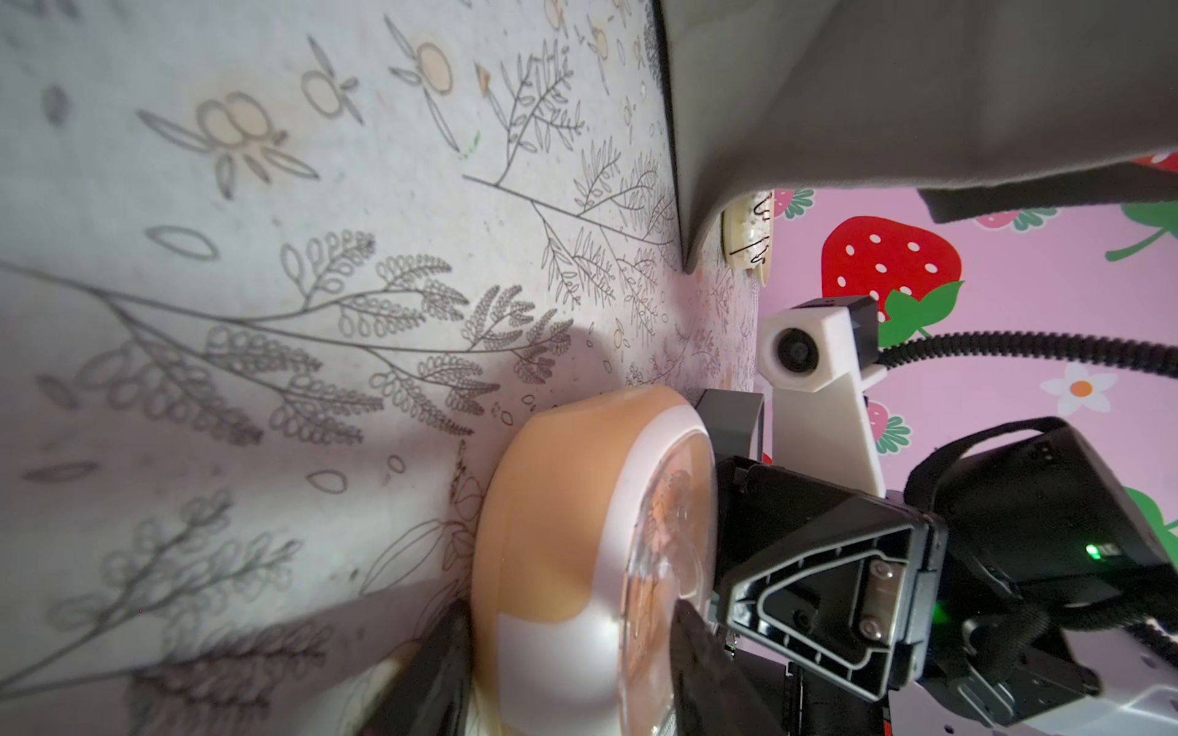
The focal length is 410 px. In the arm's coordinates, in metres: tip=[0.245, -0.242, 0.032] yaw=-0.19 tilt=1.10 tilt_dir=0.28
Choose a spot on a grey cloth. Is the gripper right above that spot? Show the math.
Grey cloth: pixel (824, 93)
Spot straight below the gripper: (494, 587)
Gap right in the picture ≈ 0.141 m
Gap up in the picture ≈ 0.167 m
Picture right, in the arm's axes = (cos(yaw), sin(yaw)) = (cos(-0.19), sin(-0.19)) = (0.982, -0.189)
Picture up, in the arm's axes = (-sin(yaw), cos(yaw)) = (0.189, 0.982)
Move = gap right * picture right + gap up * picture up = 0.141 * (0.982, -0.189) + 0.167 * (0.189, 0.982) = (0.170, 0.137) m
New position = tip + move = (0.245, -0.242) + (0.170, 0.137) = (0.415, -0.105) m
Distance to move = sqrt(0.170^2 + 0.137^2) = 0.218 m
Lined up (within 0.02 m)? 0.218 >= 0.02, so no
